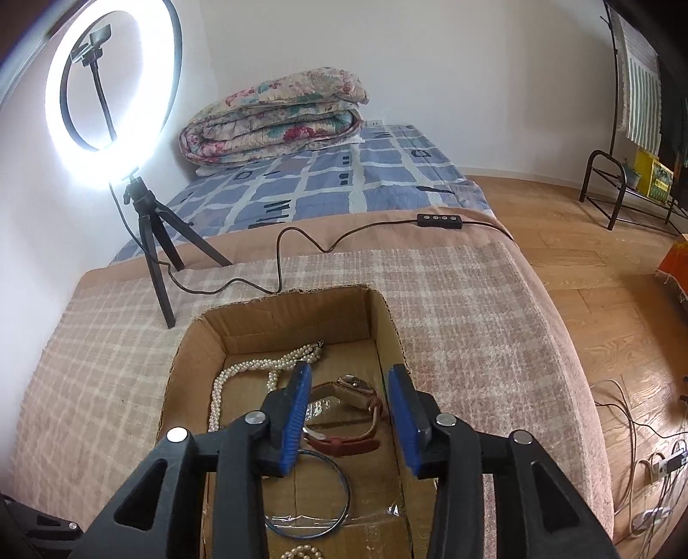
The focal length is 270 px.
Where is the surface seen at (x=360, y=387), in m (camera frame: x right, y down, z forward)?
(0.010, 0.066, 0.189)

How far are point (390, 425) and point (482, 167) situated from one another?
5.284 ft

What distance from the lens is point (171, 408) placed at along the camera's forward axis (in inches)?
6.15

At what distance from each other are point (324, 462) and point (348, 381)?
0.07m

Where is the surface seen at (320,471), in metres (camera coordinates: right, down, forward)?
(-0.019, 0.126, 0.164)

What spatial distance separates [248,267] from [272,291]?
0.08 m

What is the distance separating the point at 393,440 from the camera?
17.6 cm

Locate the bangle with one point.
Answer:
(310,495)

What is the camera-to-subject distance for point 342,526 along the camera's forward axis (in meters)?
0.13

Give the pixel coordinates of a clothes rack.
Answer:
[620,195]

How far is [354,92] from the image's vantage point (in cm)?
69.1

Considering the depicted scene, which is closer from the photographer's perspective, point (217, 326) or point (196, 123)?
point (217, 326)

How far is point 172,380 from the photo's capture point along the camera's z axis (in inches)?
6.62

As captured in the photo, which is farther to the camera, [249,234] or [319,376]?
[249,234]

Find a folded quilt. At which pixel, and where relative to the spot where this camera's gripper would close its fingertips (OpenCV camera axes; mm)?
(275, 116), offset (-256, -696, 638)

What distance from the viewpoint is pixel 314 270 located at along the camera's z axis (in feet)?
1.09

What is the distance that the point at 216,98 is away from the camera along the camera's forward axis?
1012mm

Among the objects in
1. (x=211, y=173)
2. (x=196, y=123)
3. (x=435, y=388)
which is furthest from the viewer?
(x=211, y=173)

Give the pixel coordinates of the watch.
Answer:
(348, 413)

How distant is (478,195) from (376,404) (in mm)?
468

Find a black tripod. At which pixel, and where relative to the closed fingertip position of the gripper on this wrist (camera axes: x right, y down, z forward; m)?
(151, 232), offset (-0.256, -0.123, 0.140)

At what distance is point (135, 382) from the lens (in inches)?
9.45
